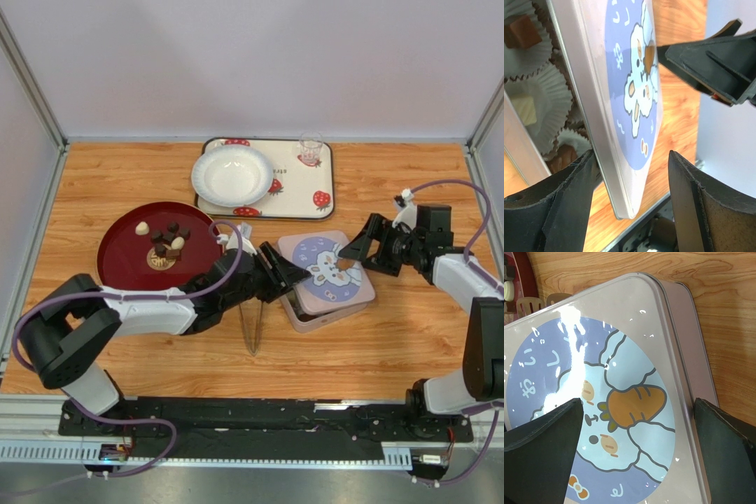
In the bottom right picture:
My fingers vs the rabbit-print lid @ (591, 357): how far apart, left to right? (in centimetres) 3.5 centimetres to the left
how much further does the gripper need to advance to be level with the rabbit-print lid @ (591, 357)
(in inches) 1.4 inches
